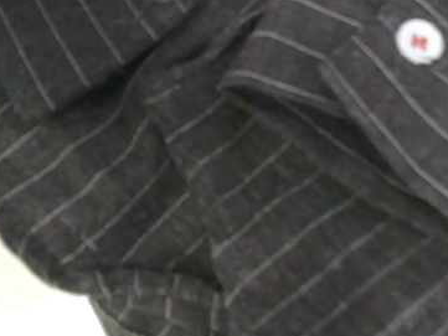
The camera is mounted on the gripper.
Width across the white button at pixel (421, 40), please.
roughly 1.2 centimetres
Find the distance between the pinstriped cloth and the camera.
roughly 16.3 centimetres
